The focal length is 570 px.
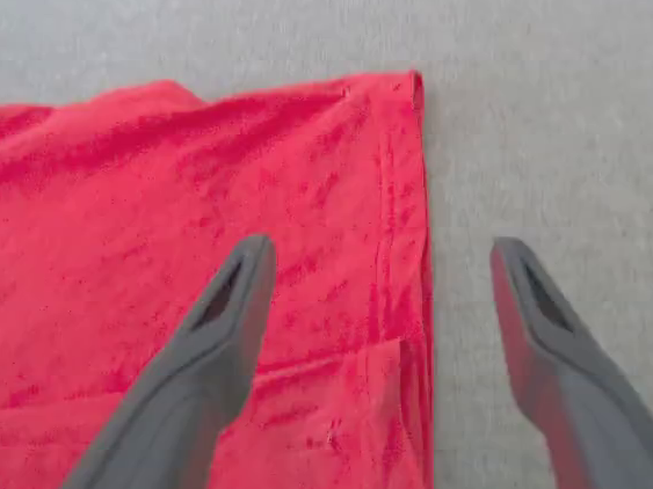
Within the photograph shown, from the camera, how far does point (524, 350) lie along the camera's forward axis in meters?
0.085

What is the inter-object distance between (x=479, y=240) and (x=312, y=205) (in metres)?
0.067

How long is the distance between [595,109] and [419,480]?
17.3cm

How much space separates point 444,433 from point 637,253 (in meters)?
0.098

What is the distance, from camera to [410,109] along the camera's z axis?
0.802ft

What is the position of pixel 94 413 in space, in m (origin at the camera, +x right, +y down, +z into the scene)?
(-0.075, 0.054, 0.201)

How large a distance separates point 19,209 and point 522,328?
0.754 ft

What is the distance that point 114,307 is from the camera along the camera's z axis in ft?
0.729

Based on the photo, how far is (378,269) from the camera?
8.28 inches

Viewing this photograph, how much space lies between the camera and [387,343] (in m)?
0.193

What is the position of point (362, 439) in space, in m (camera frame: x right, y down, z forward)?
(0.011, 0.059, 0.181)

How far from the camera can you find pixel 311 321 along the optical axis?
0.677ft

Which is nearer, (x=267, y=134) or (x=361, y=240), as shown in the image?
(x=361, y=240)

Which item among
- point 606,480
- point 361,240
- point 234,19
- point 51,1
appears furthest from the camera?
point 51,1

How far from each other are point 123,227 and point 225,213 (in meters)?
0.041

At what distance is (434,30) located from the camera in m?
0.281

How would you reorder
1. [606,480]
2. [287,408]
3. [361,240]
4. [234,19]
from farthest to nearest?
1. [234,19]
2. [361,240]
3. [287,408]
4. [606,480]

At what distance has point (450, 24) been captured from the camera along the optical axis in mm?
283

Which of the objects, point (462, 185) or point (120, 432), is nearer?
point (120, 432)

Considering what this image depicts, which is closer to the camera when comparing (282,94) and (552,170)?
(552,170)

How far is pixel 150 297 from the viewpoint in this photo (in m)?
0.221

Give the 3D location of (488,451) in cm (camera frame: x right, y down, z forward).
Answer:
(5.2, 6.6, 18.6)
